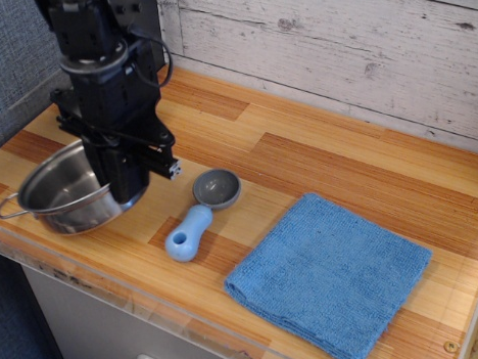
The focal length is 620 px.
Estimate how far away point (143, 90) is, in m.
0.39
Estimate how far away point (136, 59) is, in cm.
37.5
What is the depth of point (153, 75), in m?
0.39
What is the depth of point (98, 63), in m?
0.35
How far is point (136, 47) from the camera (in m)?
0.37
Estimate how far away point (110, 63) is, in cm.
35.3
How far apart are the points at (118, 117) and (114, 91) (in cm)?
1.8
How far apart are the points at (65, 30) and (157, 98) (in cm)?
8.0
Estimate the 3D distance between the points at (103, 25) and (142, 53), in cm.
4.1
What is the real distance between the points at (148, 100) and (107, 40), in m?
0.06
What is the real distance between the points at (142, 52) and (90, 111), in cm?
4.9
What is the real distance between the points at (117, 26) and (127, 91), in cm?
4.6
